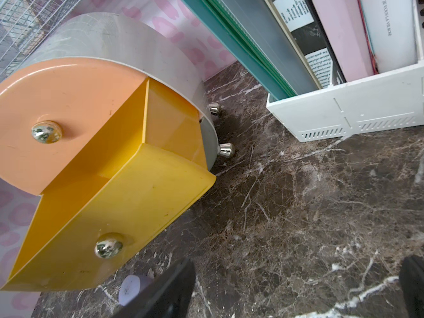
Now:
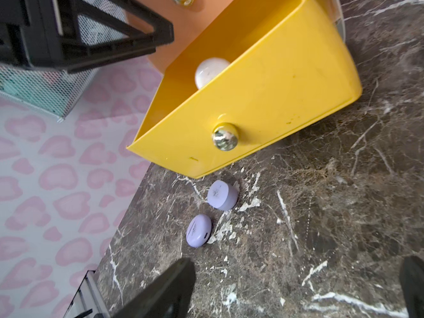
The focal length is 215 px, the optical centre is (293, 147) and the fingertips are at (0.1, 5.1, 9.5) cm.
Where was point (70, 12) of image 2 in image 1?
out of view
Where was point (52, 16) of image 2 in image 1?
out of view
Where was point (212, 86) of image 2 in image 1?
[83, 212]
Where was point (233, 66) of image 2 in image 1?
[97, 196]
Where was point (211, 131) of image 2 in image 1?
[94, 244]
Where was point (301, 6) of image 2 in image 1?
[139, 149]
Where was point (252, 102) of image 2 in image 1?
[126, 212]
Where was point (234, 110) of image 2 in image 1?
[111, 222]
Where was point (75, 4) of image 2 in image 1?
out of view
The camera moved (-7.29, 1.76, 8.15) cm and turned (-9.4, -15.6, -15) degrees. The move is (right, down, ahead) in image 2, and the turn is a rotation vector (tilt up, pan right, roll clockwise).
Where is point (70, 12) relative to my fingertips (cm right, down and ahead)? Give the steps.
Same point in image 1: out of view, so can't triangulate
Depth ≈ 13.1 cm
Right of the camera ≈ -13.6 cm
Down from the camera ≈ -7.7 cm
Offset = (right, down, depth) - fingertips = (-13.6, -7.7, 13.1) - (0.1, 5.1, 9.5) = (-13.7, -12.8, 3.6) cm
Would the fingertips close on that exact spot? no
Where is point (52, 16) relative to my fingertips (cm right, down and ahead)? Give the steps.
Same point in image 1: out of view, so can't triangulate
Depth ≈ 12.6 cm
Right of the camera ≈ -14.2 cm
Down from the camera ≈ -7.2 cm
Offset = (right, down, depth) - fingertips = (-14.2, -7.2, 12.6) - (0.1, 5.1, 9.5) = (-14.3, -12.3, 3.1) cm
Would the fingertips close on that exact spot? no
